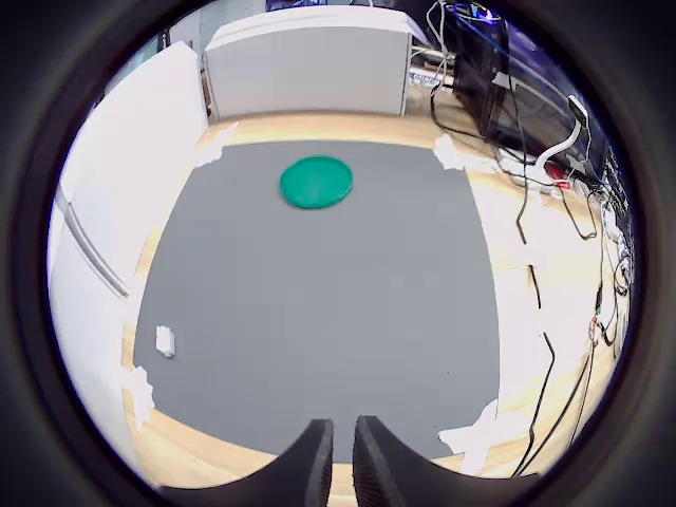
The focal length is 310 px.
Suppose the small block @ <166, 340> and the green lid switched positions. On which side of the green lid would the small block @ <166, 340> then be, right or left?
A. right B. left
-> A
Should a planner that only sees the right half of the picture be able to grasp the small block @ <166, 340>?
A. no B. yes
-> A
If the image is read out row by row starting from the top, is the green lid reached before the small block @ <166, 340>?
A. yes B. no
-> A
If the photo were read like a map with north at the top, which of the small block @ <166, 340> or the green lid would be further north?
A. the green lid B. the small block
-> A
